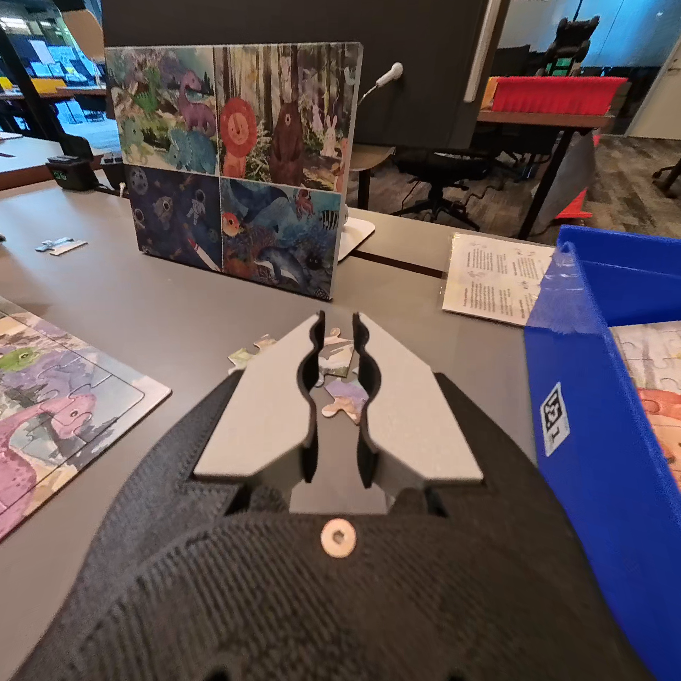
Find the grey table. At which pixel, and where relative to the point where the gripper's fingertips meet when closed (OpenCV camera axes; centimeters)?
[154,317], offset (-20.0, -1.1, 15.5)

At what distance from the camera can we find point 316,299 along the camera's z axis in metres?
0.333

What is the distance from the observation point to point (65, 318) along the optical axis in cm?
30.5

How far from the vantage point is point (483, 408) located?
0.745ft

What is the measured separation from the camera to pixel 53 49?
161.67 inches

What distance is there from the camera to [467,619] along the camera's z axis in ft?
0.135

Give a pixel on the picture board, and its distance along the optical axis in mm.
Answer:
(236,166), 310 mm

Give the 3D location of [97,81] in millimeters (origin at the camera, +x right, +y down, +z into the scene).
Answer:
(-1708, -1823, 2010)

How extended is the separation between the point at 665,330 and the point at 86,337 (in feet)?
1.696

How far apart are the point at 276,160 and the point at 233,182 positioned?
2.39 inches

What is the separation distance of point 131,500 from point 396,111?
13.22 inches

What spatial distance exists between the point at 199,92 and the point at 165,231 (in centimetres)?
16.5

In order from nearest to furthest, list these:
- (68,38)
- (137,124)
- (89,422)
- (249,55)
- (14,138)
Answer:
1. (89,422)
2. (249,55)
3. (137,124)
4. (14,138)
5. (68,38)

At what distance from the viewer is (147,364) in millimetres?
258

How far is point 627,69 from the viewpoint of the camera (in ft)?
14.183

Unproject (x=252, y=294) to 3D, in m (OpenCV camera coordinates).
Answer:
(-0.104, -0.054, 0.339)

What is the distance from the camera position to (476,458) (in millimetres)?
67

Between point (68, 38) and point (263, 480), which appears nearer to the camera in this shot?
point (263, 480)
